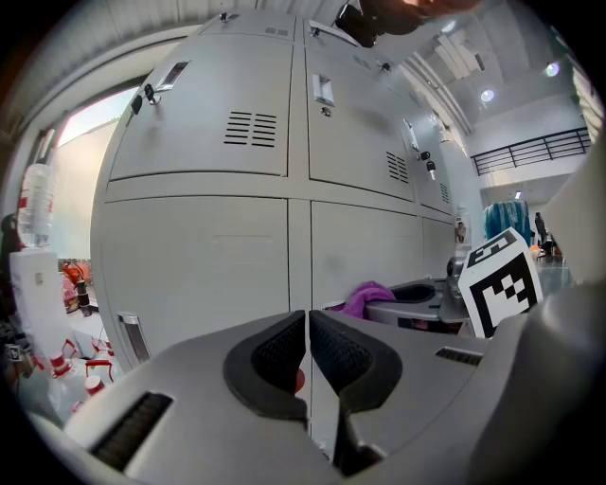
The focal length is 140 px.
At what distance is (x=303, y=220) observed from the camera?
180 mm

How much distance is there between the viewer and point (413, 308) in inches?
4.80

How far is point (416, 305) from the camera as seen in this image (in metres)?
0.124

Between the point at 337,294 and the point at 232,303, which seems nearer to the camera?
the point at 232,303

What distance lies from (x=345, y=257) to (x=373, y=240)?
0.207 ft

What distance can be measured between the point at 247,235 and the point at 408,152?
409mm

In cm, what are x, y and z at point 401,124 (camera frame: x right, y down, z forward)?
(26.3, -31.8, 27.7)

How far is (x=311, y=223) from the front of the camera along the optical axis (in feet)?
0.602

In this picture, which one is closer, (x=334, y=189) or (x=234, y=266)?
(x=234, y=266)

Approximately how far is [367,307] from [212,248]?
197mm

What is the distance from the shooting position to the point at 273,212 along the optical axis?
0.166 metres

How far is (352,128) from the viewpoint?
0.701 feet

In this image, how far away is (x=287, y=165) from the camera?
0.173 metres

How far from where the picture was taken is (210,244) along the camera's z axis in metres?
0.142

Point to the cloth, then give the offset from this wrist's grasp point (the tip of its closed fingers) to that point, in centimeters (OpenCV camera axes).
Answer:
(365, 299), offset (7.2, 2.2, 5.9)

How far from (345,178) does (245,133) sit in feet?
0.508

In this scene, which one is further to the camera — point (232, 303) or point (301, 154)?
point (301, 154)

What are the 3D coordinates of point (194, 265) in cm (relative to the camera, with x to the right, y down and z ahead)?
(-12.2, 2.7, 13.6)
